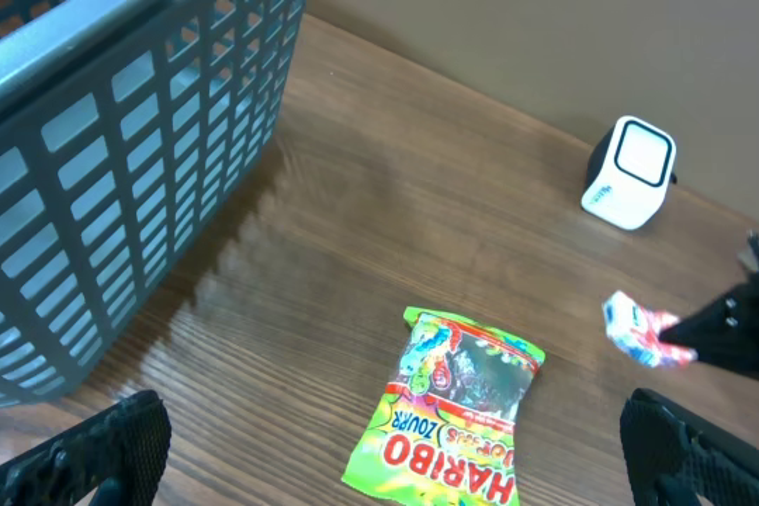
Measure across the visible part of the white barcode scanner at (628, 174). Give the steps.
True span ≈ 14.0 cm
Endpoints: (606, 220), (653, 126)
Apparent span = √((653 − 606)² + (220 − 126)²) = 105 px
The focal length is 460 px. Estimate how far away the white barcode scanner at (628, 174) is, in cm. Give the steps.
Depth = focal length × true span / apparent span = 460 × 14.0 / 105 = 61.3 cm
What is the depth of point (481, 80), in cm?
68.1
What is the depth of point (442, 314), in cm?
41.8
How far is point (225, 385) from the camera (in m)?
0.362
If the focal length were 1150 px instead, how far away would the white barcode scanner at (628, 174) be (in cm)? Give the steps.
Depth = focal length × true span / apparent span = 1150 × 14.0 / 105 = 153.3 cm
